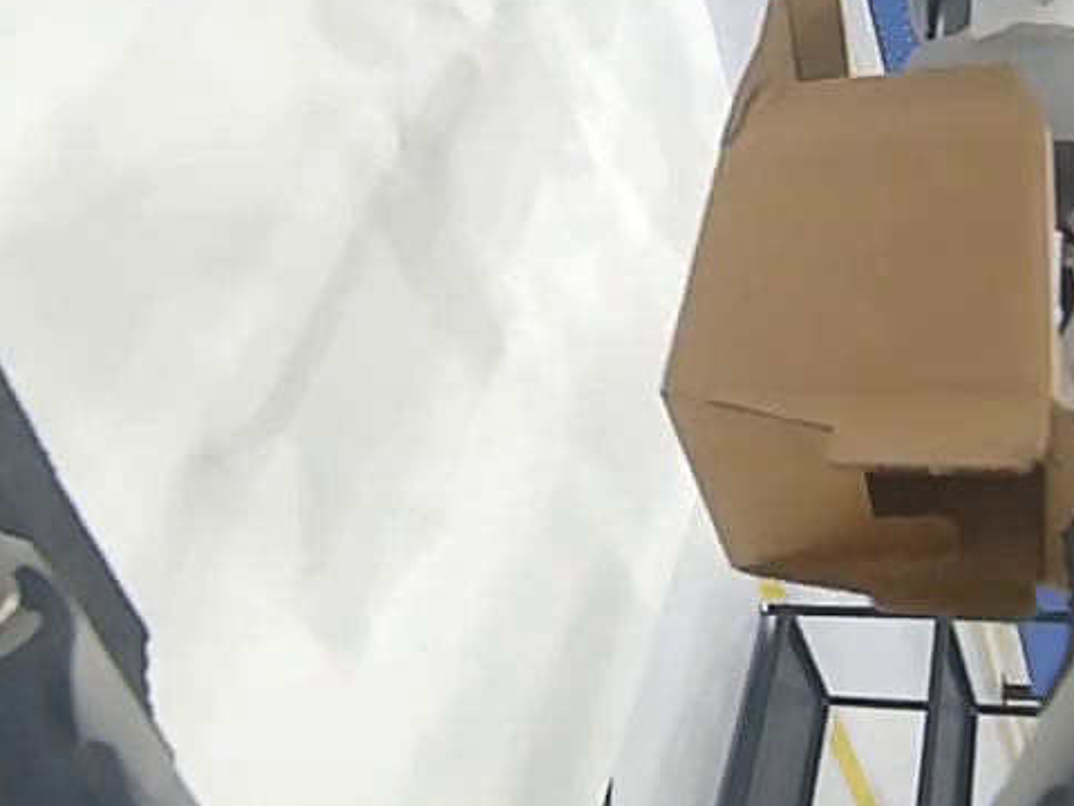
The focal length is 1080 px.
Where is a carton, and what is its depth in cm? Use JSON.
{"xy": [862, 301], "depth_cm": 22.4}
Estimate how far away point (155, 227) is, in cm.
27.3
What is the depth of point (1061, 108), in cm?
27.6
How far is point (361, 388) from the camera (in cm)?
34.5
